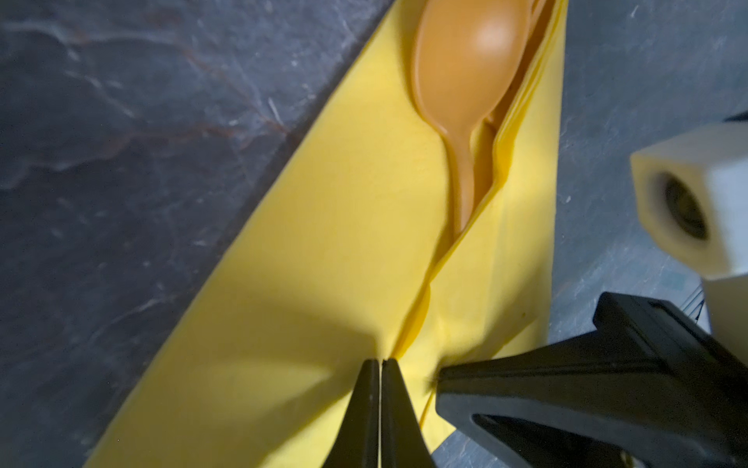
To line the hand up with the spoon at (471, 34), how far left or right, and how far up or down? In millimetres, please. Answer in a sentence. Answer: You point straight at the spoon at (471, 34) after moving 29 millimetres to the right and 101 millimetres up.
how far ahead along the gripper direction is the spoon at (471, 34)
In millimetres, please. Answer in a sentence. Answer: Ignoring sideways offset, the spoon at (471, 34) is ahead of the fingertips along the tool axis by 33 millimetres.
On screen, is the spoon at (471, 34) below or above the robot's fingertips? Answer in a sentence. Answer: The spoon at (471, 34) appears above the robot's fingertips in the camera image.
